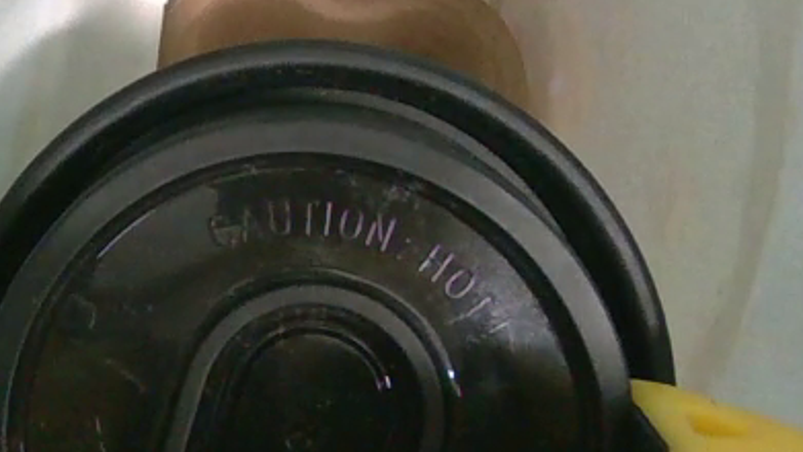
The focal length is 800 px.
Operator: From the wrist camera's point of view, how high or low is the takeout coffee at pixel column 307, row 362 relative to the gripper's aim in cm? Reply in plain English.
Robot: Viewed through the wrist-mounted camera, the takeout coffee at pixel column 307, row 362 is displaced vertically from the gripper's boresight by 1.3 centimeters up.
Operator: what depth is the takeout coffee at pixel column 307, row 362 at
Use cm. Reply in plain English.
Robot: Looking through the camera, the takeout coffee at pixel column 307, row 362 is about 8.5 centimeters away.
